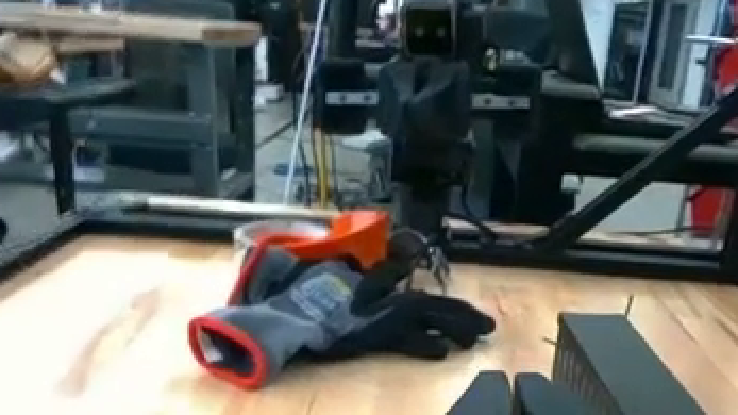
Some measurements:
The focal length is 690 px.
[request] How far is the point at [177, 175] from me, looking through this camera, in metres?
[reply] approximately 3.154 m
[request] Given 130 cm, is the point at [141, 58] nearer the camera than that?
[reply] no
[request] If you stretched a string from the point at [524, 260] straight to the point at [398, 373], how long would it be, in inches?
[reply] approximately 12.3 in
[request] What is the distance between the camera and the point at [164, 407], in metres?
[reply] approximately 0.452 m
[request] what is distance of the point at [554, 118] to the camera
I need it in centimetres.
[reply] approximately 133.6 cm
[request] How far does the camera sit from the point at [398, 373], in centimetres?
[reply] approximately 50.7 cm
